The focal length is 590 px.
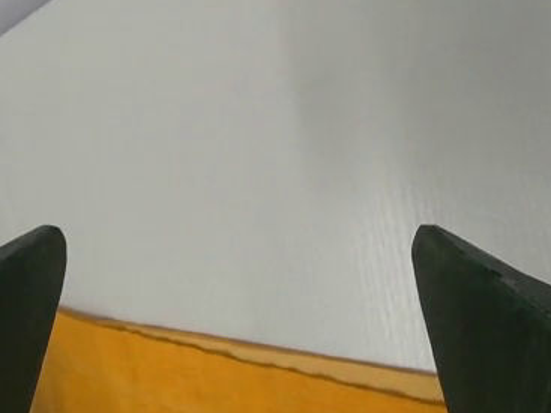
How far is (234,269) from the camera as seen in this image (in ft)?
1.067

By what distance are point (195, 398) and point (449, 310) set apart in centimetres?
27.9

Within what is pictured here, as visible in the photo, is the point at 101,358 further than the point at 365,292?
Yes

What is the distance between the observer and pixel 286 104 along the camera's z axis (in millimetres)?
275

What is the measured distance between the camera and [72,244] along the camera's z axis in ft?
1.498

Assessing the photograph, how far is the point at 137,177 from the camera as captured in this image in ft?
1.233

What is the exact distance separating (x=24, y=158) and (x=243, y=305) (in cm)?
27.2

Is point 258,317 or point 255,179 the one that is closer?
point 255,179

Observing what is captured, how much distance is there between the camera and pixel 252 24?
0.279 metres

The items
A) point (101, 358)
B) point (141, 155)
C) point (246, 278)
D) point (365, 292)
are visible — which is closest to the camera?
point (365, 292)

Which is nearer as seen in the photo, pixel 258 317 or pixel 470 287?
pixel 470 287

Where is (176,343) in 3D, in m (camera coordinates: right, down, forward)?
(-0.063, 0.086, 0.379)

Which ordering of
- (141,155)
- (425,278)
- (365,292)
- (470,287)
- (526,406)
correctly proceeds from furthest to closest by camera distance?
(141,155) → (365,292) → (425,278) → (470,287) → (526,406)

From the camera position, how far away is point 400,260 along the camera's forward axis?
0.821 feet

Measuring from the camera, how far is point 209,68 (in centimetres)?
30.6

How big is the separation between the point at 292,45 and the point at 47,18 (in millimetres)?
241

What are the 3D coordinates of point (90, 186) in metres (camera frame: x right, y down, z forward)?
(-0.133, -0.014, 0.419)

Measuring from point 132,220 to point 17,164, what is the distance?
179mm

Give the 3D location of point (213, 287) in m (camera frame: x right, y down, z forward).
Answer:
(-0.036, 0.046, 0.342)

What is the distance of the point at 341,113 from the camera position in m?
0.255

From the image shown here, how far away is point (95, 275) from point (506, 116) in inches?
12.94

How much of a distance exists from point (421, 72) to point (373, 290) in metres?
0.097

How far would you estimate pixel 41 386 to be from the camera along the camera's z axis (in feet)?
1.824
